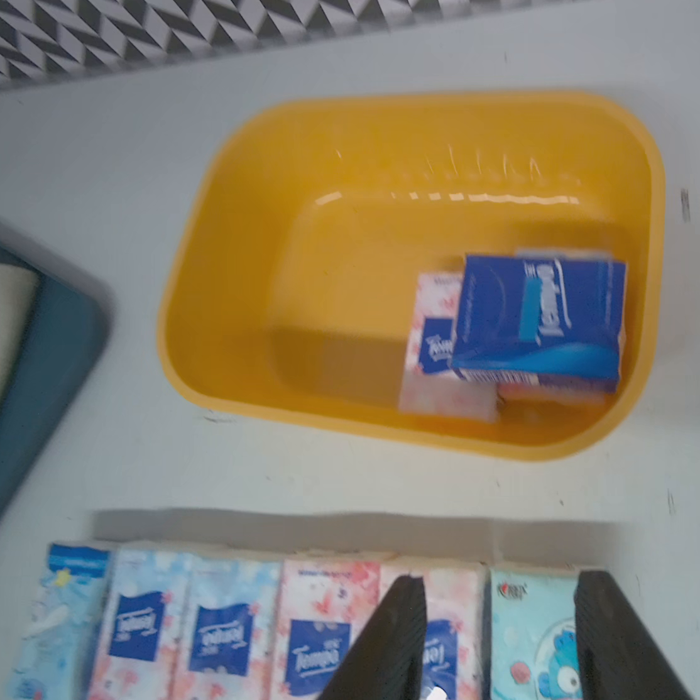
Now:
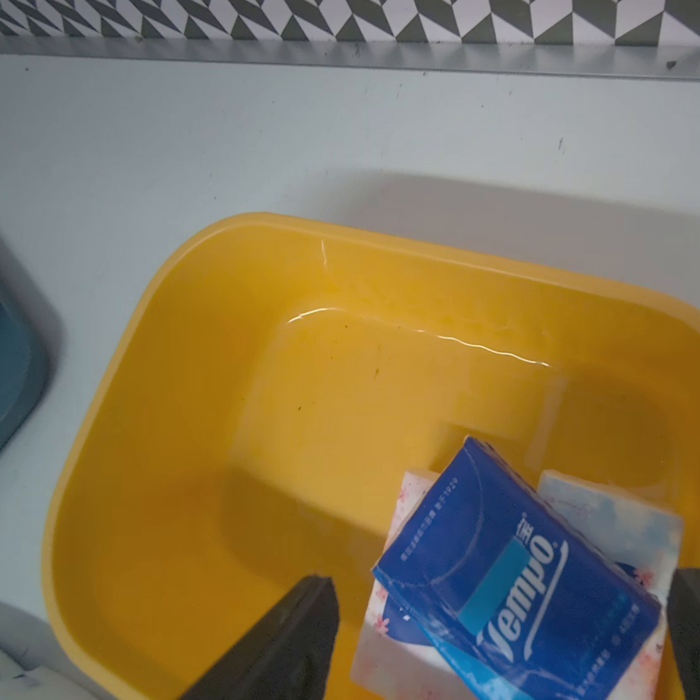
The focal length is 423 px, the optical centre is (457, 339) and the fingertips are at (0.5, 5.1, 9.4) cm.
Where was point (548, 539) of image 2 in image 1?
[546, 264]
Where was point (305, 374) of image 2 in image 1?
[324, 249]
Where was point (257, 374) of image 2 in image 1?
[285, 260]
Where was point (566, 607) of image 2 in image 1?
[575, 289]
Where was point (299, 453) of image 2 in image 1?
[330, 304]
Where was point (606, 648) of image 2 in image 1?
[607, 290]
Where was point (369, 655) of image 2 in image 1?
[411, 389]
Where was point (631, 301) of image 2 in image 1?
[567, 95]
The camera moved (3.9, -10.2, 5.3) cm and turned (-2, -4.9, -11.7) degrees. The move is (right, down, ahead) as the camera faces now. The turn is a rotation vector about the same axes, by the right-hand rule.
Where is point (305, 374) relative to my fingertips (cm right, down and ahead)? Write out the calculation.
Same point in image 1: (324, 249)
Lens distortion: small
With the camera's turn undone = (324, 249) rotated by (2, 4.9, 11.7) degrees = (384, 214)
Parallax in y = 214 - 374 = -160 px
Pixels from centre = 214 - 339 = -125 px
Depth = (focal length * move down - pixels from centre * move ahead) / parallax = (423 * (-10.2) - (-125) * 5.3) / (-160) = (-4314.6 - (-662.5)) / (-160) = -3652.1 / (-160) = 22.8 cm
Right of the camera = (x - centre x) * depth / focal length = (305 - 457) * 22.8 / 423 = -8.2 cm
Down from the camera = (y - centre y) * depth / focal length = (374 - 339) * 22.8 / 423 = 1.9 cm
Offset = (right, down, depth) - fingertips = (-8.2, 1.9, 22.8) - (0.5, 5.1, 9.4) = (-8.7, -3.2, 13.4) cm
Between the fingers? no
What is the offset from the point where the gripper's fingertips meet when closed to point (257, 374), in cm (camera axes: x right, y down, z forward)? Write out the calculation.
Same point in image 1: (285, 260)
Lens distortion: small
With the camera's turn undone = (285, 260) rotated by (2, 4.9, 11.7) degrees = (345, 218)
Parallax in y = 218 - 374 = -156 px
Pixels from centre = 218 - 339 = -121 px
Depth = (focal length * move down - pixels from centre * move ahead) / parallax = (423 * (-10.2) - (-121) * 5.3) / (-156) = (-4314.6 - (-641.3)) / (-156) = -3673.3 / (-156) = 23.5 cm
Right of the camera ≈ -11.2 cm
Down from the camera ≈ 1.8 cm
Offset = (right, down, depth) - fingertips = (-11.2, 1.8, 23.5) - (0.5, 5.1, 9.4) = (-11.7, -3.3, 14.1) cm
Between the fingers? no
